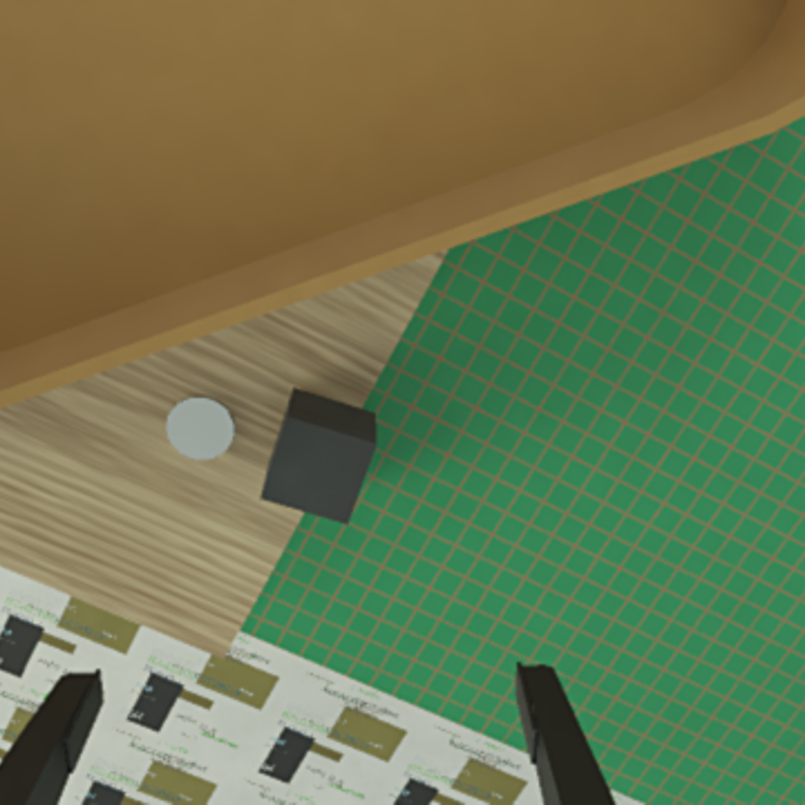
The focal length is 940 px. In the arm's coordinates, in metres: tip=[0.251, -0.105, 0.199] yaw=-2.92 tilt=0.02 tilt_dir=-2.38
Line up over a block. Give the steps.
Block: pixel (320, 457)
Going straight down, the gripper lands at: (334, 395)
Offset right in the image ~ -0.004 m
Offset up in the image ~ -0.008 m
Image right, in the arm's axes = (cos(yaw), sin(yaw)) = (cos(-2.92), sin(-2.92)) = (-0.976, -0.220)
Image up, in the arm's axes = (-sin(yaw), cos(yaw)) = (0.220, -0.976)
Move = offset right * image right + offset up * image up = -0.004 * (-0.976, -0.220) + (-0.008) * (0.220, -0.976) = (0.002, 0.009) m
Goal = tip + move = (0.251, -0.105) + (0.002, 0.009) = (0.253, -0.096) m
Length of the move = sqrt(0.002**2 + 0.009**2) = 0.009 m
Lined up already (within 0.02 m)? 0.009 < 0.02, so yes
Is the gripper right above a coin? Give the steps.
Coin: pixel (200, 428)
Going straight down, the gripper lands at: (334, 395)
Offset right in the image ~ -0.039 m
Offset up in the image ~ -0.009 m
Image right, in the arm's axes = (cos(yaw), sin(yaw)) = (cos(-2.92), sin(-2.92)) = (-0.976, -0.220)
Image up, in the arm's axes = (-sin(yaw), cos(yaw)) = (0.220, -0.976)
Move = offset right * image right + offset up * image up = -0.039 * (-0.976, -0.220) + (-0.009) * (0.220, -0.976) = (0.036, 0.017) m
Goal = tip + move = (0.251, -0.105) + (0.036, 0.017) = (0.287, -0.088) m
Length of the move = sqrt(0.036**2 + 0.017**2) = 0.040 m
Lined up (within 0.02 m)? 0.040 >= 0.02, so no
